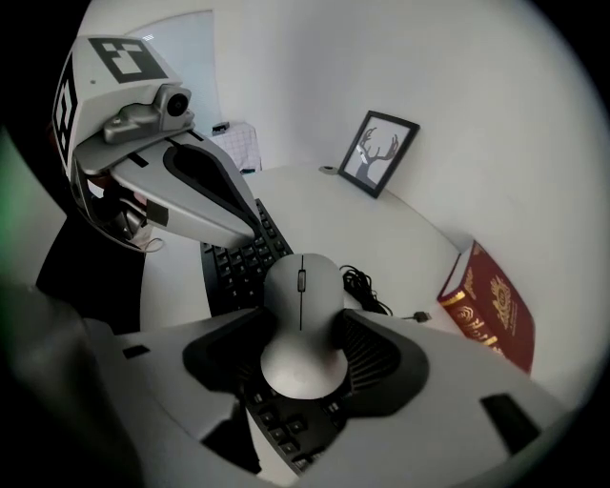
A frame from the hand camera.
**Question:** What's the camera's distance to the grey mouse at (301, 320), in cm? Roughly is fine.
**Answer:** ~9 centimeters

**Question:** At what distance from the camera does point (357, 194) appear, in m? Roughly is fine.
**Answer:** ~0.34 meters

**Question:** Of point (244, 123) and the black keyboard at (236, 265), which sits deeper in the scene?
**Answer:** Point (244, 123)

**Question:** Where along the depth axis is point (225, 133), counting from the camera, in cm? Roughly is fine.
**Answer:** ~110 centimeters

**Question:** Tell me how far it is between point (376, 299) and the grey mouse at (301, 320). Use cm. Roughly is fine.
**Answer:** ~12 centimeters

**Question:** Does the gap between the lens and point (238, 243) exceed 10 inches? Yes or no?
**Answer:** No

